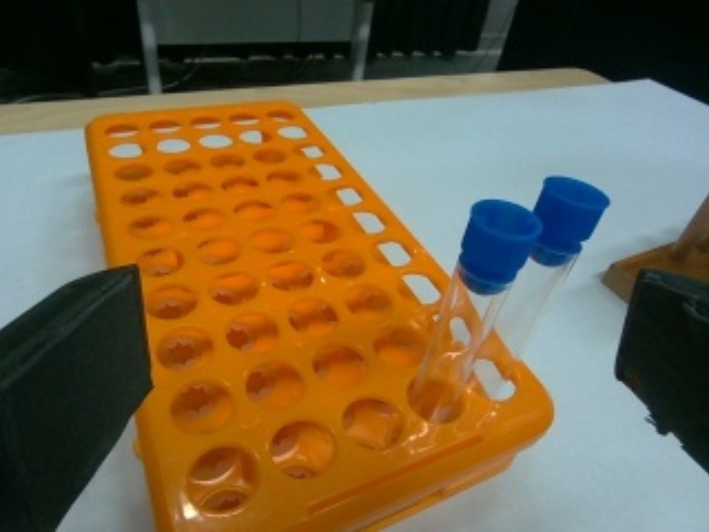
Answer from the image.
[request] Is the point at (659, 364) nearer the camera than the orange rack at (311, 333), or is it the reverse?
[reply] point at (659, 364)
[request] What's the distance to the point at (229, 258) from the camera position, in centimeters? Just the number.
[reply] 19.3
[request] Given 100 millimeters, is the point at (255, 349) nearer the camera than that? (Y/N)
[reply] N
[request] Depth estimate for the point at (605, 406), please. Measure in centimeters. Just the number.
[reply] 22.2
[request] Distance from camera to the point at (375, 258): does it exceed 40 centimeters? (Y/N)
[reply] N
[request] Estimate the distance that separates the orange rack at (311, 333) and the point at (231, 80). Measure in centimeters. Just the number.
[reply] 202.1
